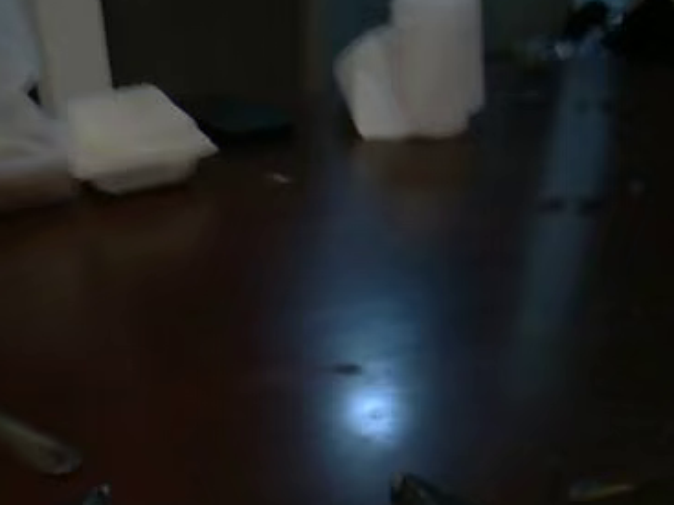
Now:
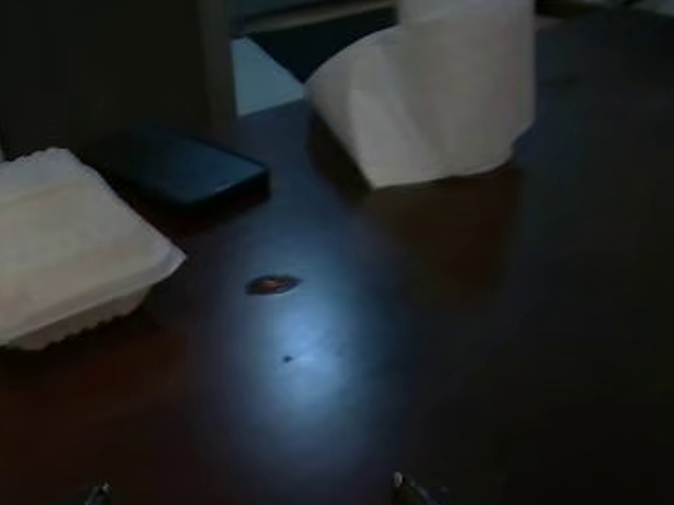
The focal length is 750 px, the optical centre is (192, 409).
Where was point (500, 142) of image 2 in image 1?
[455, 116]
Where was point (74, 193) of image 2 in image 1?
[155, 105]
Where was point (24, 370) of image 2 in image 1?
[104, 199]
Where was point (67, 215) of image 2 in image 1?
[147, 114]
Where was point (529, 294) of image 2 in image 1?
[421, 187]
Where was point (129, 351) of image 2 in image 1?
[169, 196]
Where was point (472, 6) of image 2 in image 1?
[434, 16]
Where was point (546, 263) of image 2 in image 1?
[442, 176]
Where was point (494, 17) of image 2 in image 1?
[449, 25]
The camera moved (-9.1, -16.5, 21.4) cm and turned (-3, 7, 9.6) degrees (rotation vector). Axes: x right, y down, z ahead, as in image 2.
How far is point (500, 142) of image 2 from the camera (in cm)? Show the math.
Match in image 1: (455, 116)
Lens distortion: small
Corrected for the turn = (455, 116) rotated by (3, -7, -9.6) degrees = (306, 47)
Disparity in x = 306 − 500 = -194 px
Pixels from centre = 306 − 192 = 114 px
Depth = (focal length × move right − pixels from centre × move ahead) / disparity = (750 × (-9.1) − 114 × 21.4) / (-194) = (-6825 − 2439.6) / (-194) = -9264.6 / (-194) = 47.8 cm
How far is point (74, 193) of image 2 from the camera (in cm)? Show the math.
Match in image 1: (155, 105)
Lens distortion: small
Corrected for the turn = (155, 105) rotated by (3, -7, -9.6) degrees = (5, 71)
Disparity in y = 71 − 193 = -122 px
Pixels from centre = 71 − 409 = -338 px
Depth = (focal length × move down − pixels from centre × move ahead) / disparity = (750 × (-16.5) − (-338) × 21.4) / (-122) = (-12375 − (-7233.2)) / (-122) = -5141.8 / (-122) = 42.1 cm
